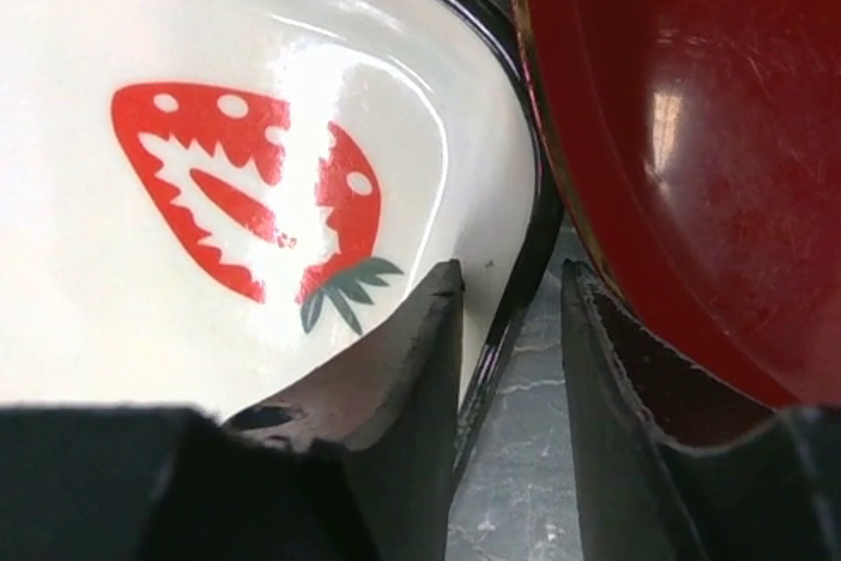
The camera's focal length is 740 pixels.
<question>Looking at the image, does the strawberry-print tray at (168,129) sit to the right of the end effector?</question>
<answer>no</answer>
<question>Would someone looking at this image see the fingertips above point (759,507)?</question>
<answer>yes</answer>
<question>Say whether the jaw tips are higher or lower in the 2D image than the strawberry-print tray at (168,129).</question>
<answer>lower</answer>
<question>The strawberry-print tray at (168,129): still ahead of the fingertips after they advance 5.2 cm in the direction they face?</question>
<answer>no</answer>
